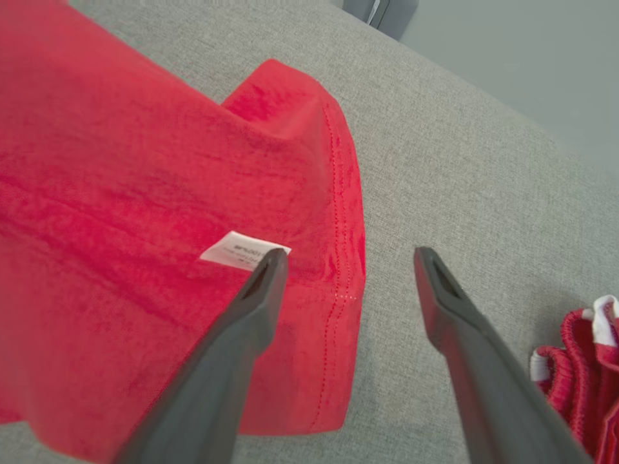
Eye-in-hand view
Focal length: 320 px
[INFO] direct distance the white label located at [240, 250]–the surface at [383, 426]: 12 centimeters
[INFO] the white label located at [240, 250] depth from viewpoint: 12 centimeters
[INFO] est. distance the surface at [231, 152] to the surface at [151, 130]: 3 centimeters
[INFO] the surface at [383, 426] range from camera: 16 centimeters
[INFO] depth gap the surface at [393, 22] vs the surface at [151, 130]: 40 centimeters
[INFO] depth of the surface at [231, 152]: 12 centimeters
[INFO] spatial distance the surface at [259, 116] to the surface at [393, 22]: 48 centimeters
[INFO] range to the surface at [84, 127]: 11 centimeters
